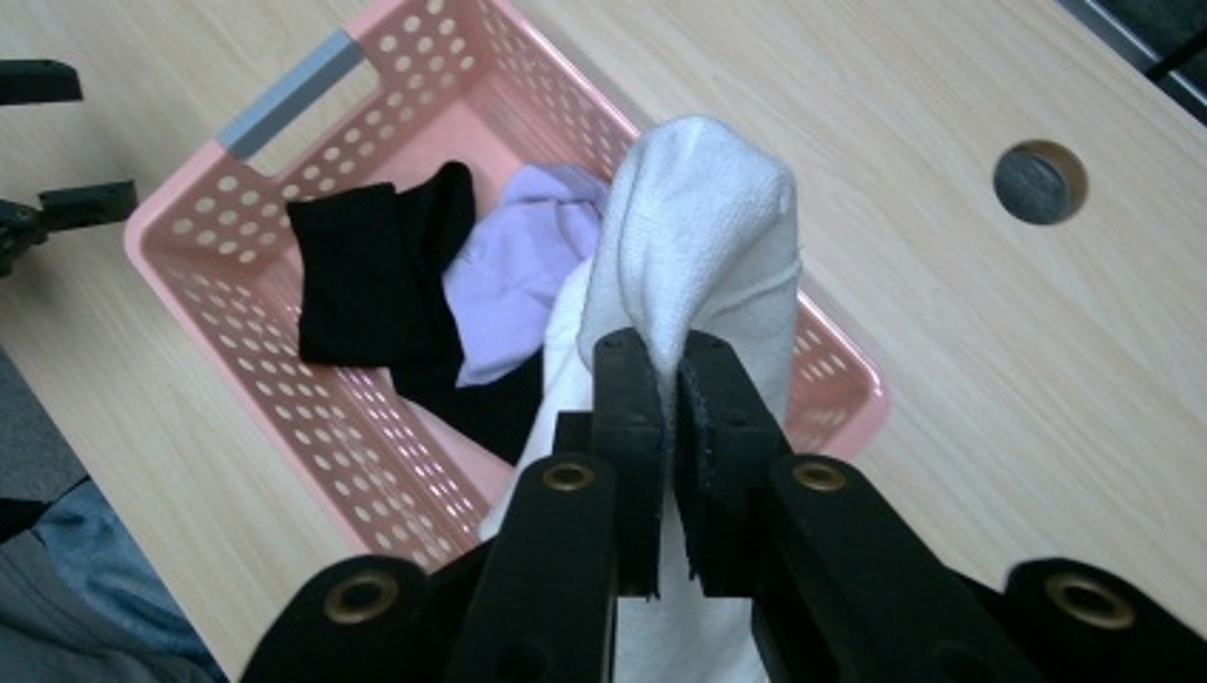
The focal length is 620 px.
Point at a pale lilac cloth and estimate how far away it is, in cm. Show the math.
Location: (516, 268)
Edge pixels: (462, 362), (575, 168)
Size in the image = √((575 − 462)² + (362 − 168)²) = 225 px
True size ≈ 12.5 cm
Depth = focal length × true size ÷ size in the image = 620 × 12.5 ÷ 225 = 34.4 cm
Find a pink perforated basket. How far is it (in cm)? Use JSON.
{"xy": [269, 311], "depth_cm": 34.6}
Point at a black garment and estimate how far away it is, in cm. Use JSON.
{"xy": [374, 268], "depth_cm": 31.9}
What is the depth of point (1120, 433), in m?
0.313
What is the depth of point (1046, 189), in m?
0.340
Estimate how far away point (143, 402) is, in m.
0.359
